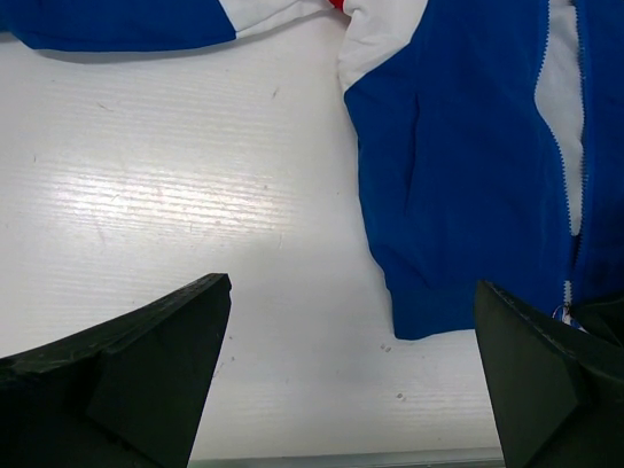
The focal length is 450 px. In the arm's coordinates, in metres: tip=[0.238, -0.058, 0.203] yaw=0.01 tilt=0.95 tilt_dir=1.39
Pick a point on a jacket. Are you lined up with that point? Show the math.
Jacket: at (459, 164)
Going straight down, the gripper lands at: (293, 270)
Error right in the picture ≈ 0.127 m
Error up in the picture ≈ 0.084 m
Picture right, in the arm's axes = (cos(yaw), sin(yaw)) = (cos(0.01), sin(0.01)) = (1.000, 0.010)
Picture up, in the arm's axes = (-sin(yaw), cos(yaw)) = (-0.010, 1.000)
Move = error right × picture right + error up × picture up = 0.127 × (1.000, 0.010) + 0.084 × (-0.010, 1.000) = (0.126, 0.085) m
Target = tip + move = (0.238, -0.058) + (0.126, 0.085) = (0.364, 0.027) m
Distance to move = √(0.126² + 0.085²) = 0.152 m
Lined up (within 0.02 m)? 0.152 ≥ 0.02, so no
